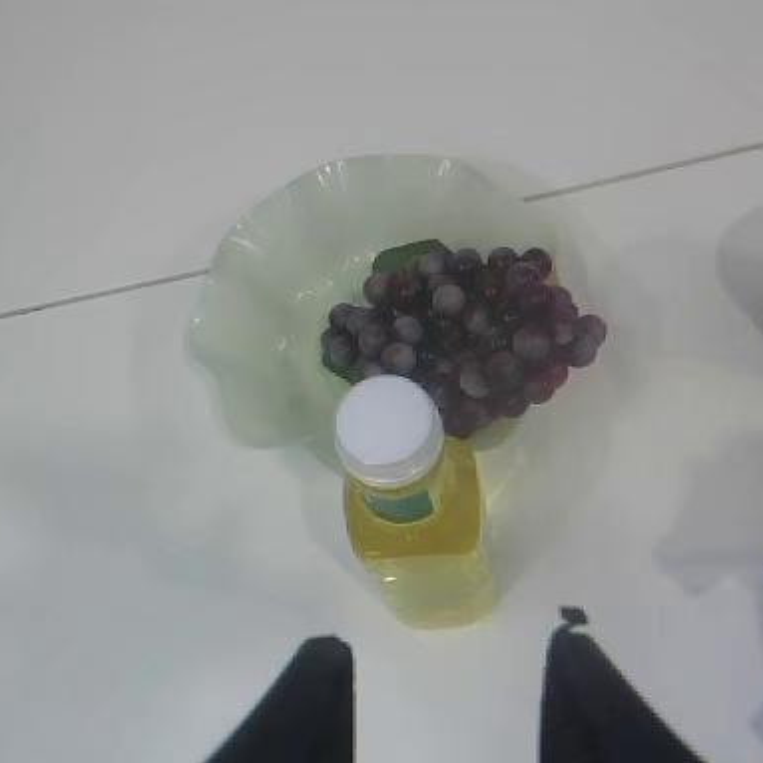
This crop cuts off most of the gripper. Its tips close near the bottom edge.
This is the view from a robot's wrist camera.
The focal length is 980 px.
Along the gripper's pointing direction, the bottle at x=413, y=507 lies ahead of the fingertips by 27 centimeters.
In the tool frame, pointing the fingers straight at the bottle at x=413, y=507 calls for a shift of 1 centimeter to the left and 9 centimeters down.
